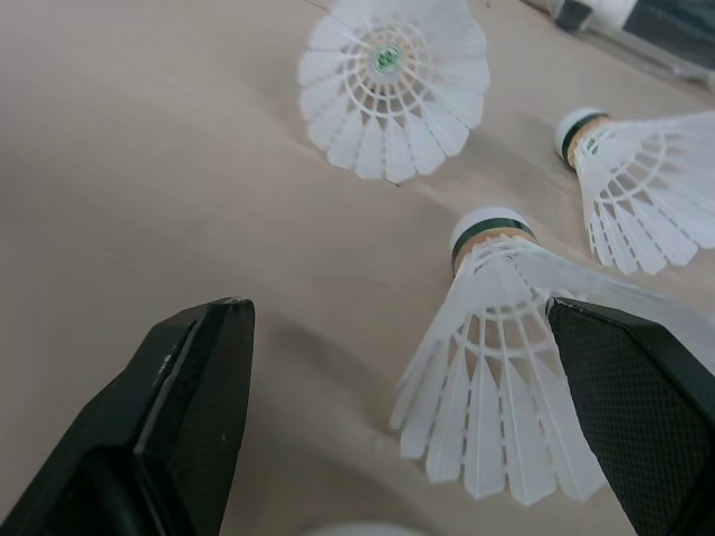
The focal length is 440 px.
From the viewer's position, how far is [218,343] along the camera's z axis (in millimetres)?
74

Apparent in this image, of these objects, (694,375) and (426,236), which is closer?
(694,375)

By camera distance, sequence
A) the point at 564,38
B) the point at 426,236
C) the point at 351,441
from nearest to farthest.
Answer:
the point at 351,441 → the point at 426,236 → the point at 564,38

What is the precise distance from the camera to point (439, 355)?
12.5cm

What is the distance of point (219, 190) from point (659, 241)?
0.548 ft

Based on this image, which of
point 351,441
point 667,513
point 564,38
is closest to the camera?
point 667,513

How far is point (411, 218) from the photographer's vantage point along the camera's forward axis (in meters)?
0.163

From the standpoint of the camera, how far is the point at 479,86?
0.166 meters

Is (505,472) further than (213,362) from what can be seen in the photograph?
Yes

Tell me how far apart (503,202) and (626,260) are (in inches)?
2.09

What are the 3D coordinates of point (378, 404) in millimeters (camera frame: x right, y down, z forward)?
(4, 33, 110)

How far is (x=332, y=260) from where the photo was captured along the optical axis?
0.136 meters

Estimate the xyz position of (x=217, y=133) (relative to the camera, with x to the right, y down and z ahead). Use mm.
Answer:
(-54, -52, 161)

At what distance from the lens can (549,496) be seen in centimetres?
10.7

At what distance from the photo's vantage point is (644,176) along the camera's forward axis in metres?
0.176

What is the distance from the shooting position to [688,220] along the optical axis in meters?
0.169

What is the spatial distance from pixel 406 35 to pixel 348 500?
0.518 ft

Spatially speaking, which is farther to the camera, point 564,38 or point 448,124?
point 564,38

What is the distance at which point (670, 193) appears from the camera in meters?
0.172

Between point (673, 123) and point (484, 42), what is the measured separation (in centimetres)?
8.1

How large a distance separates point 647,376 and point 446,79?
135mm

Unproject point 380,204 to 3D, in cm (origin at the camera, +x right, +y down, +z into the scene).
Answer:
(0.7, -2.5, 16.3)

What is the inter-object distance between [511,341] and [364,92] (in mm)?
106
